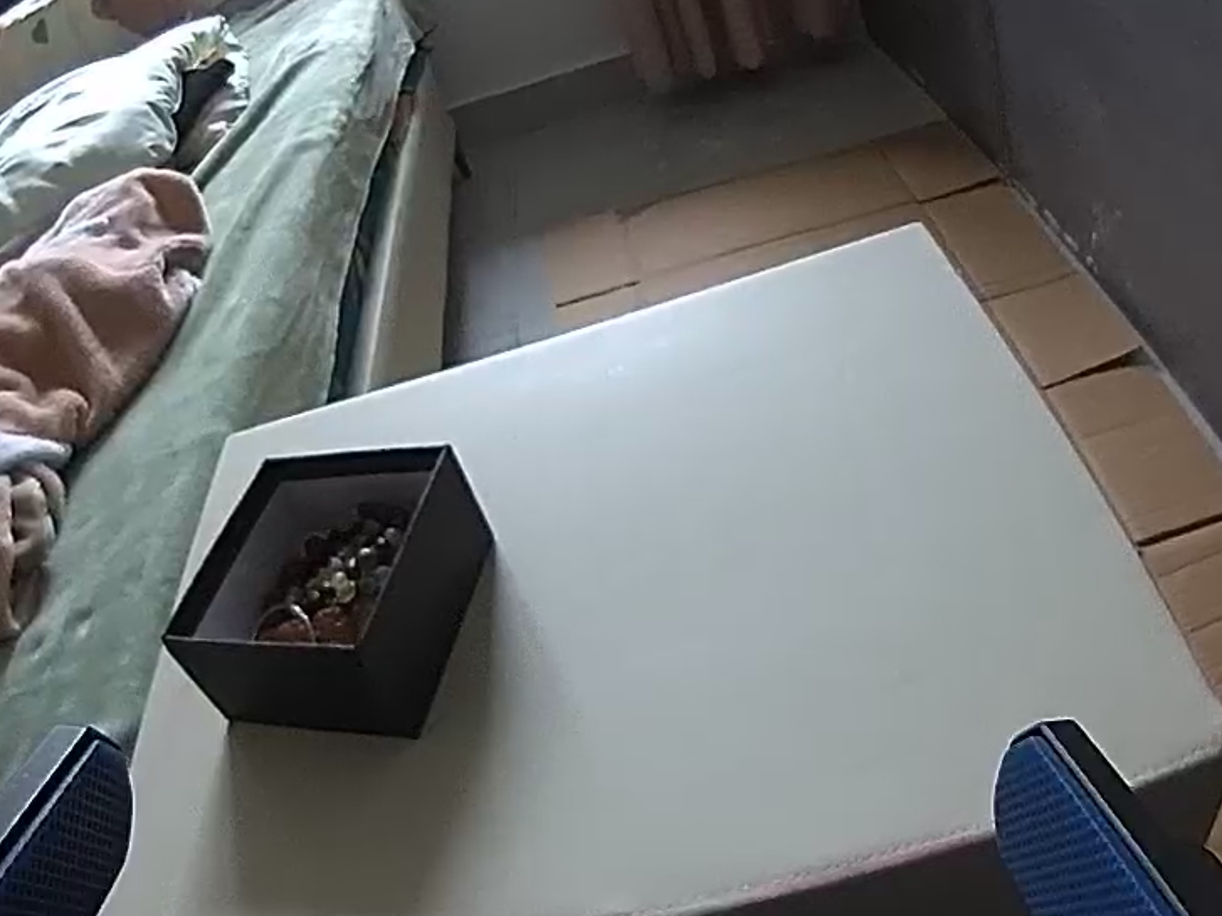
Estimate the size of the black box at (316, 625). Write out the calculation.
Physical span ~ 13.3 cm
Opposite edges: (278, 725), (383, 450)
Span in pixels = sqrt((383 - 278)**2 + (725 - 450)**2) = 294 px
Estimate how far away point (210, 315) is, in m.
0.788
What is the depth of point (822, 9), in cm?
177.5
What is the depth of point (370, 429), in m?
0.587
